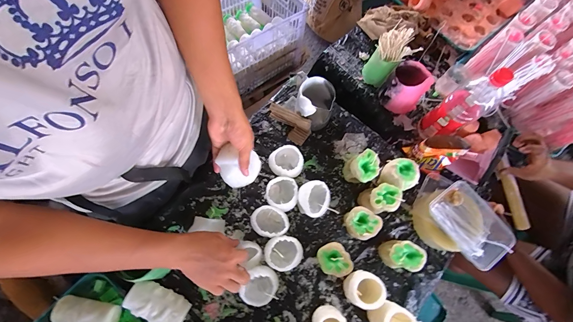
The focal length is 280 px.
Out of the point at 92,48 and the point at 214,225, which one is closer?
the point at 92,48

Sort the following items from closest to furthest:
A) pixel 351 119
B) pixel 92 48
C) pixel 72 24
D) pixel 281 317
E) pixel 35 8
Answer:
pixel 35 8, pixel 72 24, pixel 92 48, pixel 281 317, pixel 351 119

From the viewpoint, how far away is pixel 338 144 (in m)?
0.706

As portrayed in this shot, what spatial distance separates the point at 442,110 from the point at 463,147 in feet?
0.309

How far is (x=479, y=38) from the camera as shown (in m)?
0.782

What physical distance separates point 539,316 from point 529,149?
1.646 feet

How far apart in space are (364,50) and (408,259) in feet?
1.826

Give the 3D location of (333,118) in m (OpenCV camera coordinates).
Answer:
(0.120, -0.110, 0.717)

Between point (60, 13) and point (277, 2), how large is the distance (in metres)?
0.923

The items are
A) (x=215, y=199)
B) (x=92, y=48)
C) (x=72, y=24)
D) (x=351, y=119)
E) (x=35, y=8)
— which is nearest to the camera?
(x=35, y=8)

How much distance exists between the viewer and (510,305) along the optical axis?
80.4cm

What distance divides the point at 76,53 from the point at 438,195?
663mm

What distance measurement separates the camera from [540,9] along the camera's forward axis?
25.32 inches

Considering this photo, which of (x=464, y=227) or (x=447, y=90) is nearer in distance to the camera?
(x=464, y=227)

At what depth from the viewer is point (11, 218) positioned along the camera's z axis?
0.331m

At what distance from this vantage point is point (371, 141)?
2.331 ft

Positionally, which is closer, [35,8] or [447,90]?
[35,8]

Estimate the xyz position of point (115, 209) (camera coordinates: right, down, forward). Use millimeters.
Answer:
(-303, 85, 493)

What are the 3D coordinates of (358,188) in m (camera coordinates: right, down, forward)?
(0.177, 0.066, 0.677)

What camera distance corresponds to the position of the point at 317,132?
71.5 cm

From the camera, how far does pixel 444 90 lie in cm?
73.9

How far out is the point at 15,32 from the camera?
0.665 feet

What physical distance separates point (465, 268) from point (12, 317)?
1774mm
